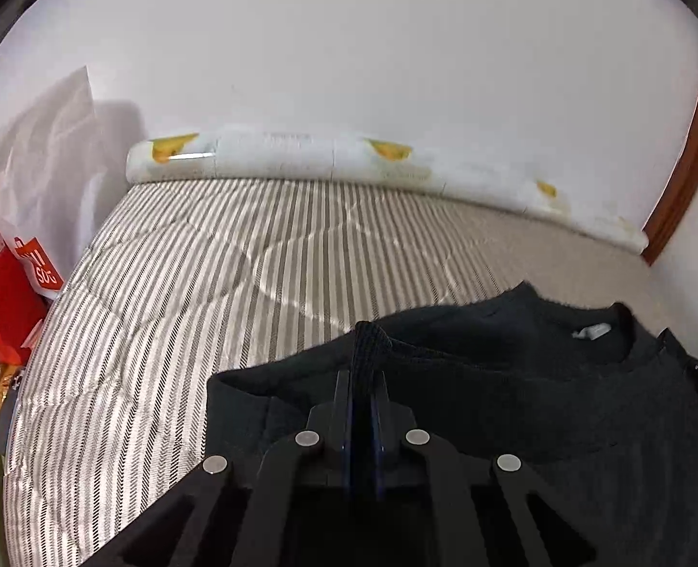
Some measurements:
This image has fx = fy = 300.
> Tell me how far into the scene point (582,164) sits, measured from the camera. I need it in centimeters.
Approximately 35.6 cm.
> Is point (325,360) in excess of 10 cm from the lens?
Yep.
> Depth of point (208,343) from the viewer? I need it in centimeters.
Approximately 16.1 cm.
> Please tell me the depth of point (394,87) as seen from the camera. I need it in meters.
Approximately 0.293 m.
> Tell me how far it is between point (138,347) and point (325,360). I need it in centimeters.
Approximately 12.0 cm.
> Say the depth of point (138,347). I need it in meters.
Approximately 0.149 m.
